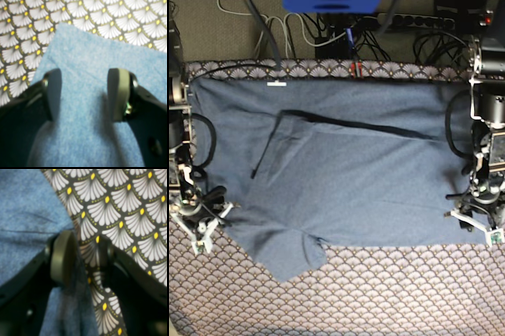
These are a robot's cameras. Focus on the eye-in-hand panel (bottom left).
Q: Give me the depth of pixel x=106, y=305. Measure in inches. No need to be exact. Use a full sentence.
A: From the lens, pixel x=106, y=305 is about 5 in away.
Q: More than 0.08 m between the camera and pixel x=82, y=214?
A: Yep
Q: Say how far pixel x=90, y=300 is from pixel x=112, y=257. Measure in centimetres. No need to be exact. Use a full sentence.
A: Between pixel x=90, y=300 and pixel x=112, y=257, the distance is 6 cm.
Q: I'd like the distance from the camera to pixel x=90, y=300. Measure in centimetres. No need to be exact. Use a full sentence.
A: The range from the camera to pixel x=90, y=300 is 12 cm.
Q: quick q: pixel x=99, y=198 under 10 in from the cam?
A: Yep
